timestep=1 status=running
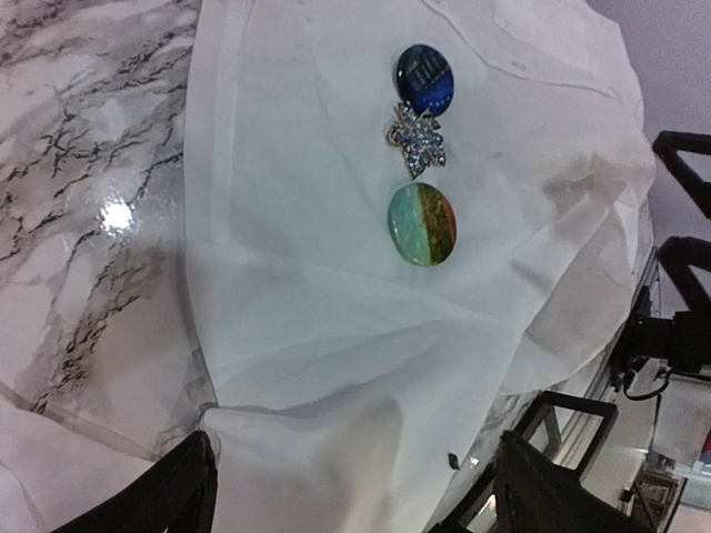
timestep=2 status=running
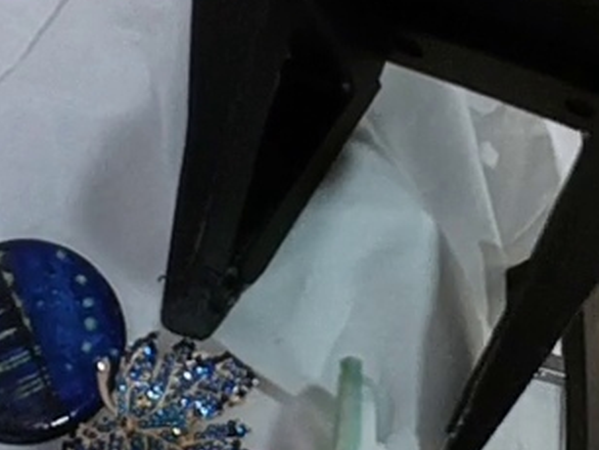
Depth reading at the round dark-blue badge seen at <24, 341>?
about 131 mm
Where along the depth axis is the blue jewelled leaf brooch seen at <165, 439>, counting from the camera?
about 127 mm
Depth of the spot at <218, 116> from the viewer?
about 101 mm
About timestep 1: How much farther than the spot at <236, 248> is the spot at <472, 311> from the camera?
about 59 mm
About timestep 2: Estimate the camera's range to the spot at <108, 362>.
about 132 mm
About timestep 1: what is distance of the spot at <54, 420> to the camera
about 107 mm
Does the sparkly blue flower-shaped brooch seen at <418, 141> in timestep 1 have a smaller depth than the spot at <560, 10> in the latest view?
no
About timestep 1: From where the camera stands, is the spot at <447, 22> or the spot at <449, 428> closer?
the spot at <449, 428>
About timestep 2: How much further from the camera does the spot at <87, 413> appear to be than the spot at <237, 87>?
about 29 mm
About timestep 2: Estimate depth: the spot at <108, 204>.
about 172 mm
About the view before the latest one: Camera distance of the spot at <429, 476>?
about 148 mm
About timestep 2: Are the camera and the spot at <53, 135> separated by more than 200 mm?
no
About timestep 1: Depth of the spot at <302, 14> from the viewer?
about 161 mm
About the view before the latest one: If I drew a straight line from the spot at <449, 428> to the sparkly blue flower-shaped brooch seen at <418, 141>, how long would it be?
about 146 mm
